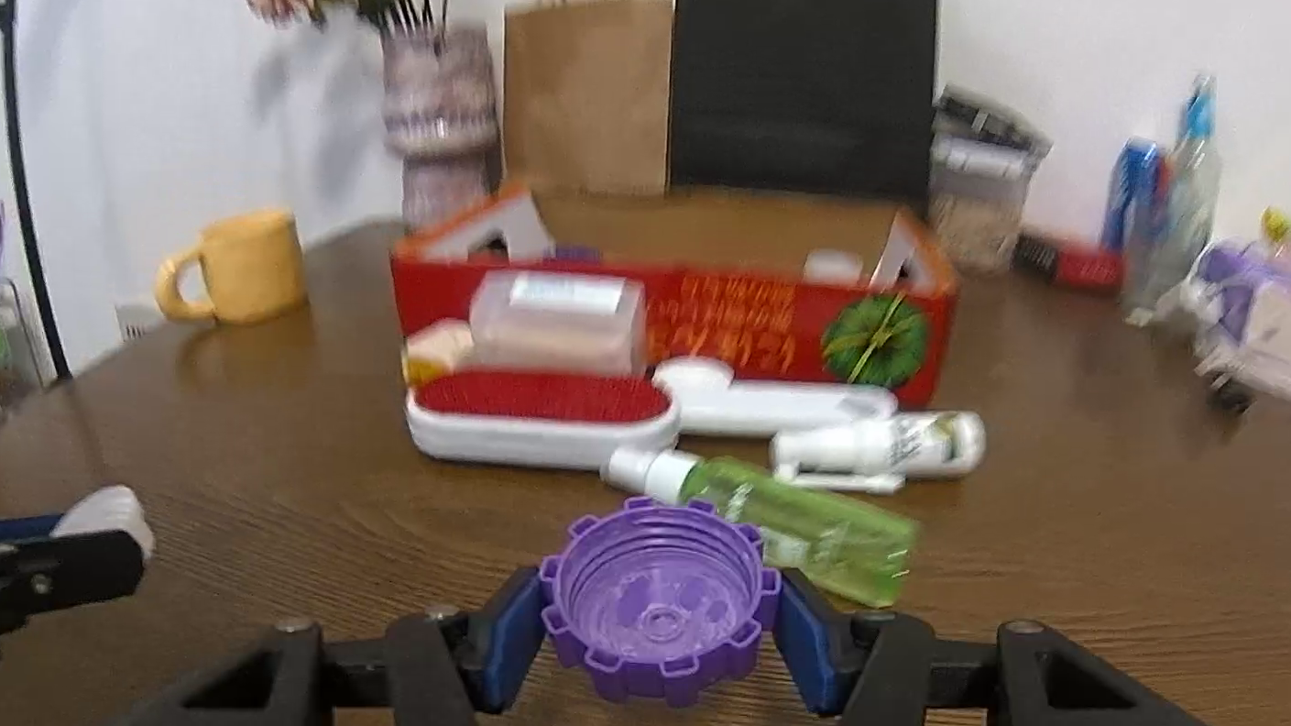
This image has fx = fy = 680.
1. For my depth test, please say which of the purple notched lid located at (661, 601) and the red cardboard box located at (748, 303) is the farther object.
the red cardboard box
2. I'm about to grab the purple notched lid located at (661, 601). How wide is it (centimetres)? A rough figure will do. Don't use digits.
four centimetres
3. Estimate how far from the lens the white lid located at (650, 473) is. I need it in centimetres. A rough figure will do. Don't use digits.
twenty-seven centimetres
